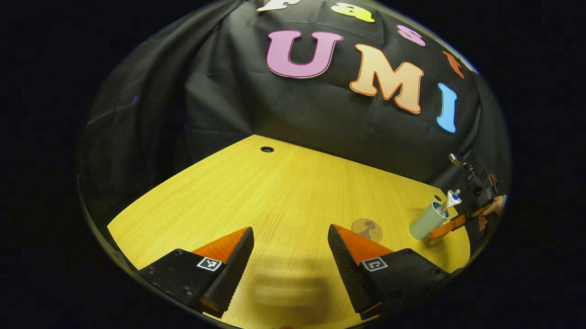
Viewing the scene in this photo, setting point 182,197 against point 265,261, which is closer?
point 265,261

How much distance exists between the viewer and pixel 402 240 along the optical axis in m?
0.246

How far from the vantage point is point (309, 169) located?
49.3 centimetres

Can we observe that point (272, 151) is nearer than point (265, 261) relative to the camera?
No

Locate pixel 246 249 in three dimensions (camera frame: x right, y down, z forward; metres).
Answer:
(-0.043, 0.083, 0.110)

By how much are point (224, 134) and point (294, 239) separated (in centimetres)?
60.3

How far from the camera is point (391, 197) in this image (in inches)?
16.60

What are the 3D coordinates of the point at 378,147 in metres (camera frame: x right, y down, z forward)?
(0.382, -0.111, 0.570)

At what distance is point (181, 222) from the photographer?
7.90 inches

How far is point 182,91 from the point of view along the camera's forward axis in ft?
1.493

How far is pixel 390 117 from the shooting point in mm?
482

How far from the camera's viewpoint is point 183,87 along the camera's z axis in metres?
0.443

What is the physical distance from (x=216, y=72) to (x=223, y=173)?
53.7 cm

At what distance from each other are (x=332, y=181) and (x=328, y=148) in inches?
9.43

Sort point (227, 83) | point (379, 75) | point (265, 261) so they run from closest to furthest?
point (265, 261)
point (379, 75)
point (227, 83)

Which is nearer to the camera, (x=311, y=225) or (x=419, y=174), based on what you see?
(x=311, y=225)

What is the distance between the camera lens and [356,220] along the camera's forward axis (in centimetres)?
30.7

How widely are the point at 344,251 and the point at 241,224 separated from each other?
21.0cm

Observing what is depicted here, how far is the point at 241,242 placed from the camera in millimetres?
105

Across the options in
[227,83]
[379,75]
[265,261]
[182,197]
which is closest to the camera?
[265,261]

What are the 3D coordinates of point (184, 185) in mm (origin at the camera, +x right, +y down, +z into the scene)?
(-266, 46, 287)

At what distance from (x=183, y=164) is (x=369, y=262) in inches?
34.29

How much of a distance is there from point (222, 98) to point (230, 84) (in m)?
0.080
